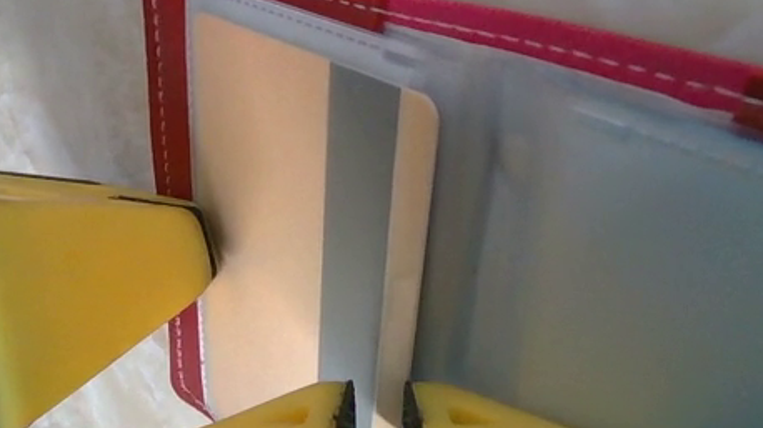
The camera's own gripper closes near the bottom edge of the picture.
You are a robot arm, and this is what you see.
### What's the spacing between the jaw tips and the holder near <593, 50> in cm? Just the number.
5.8

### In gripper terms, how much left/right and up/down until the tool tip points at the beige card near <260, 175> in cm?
left 2.0 / up 2.4

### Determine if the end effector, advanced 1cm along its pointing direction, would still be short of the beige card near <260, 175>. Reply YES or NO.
YES.

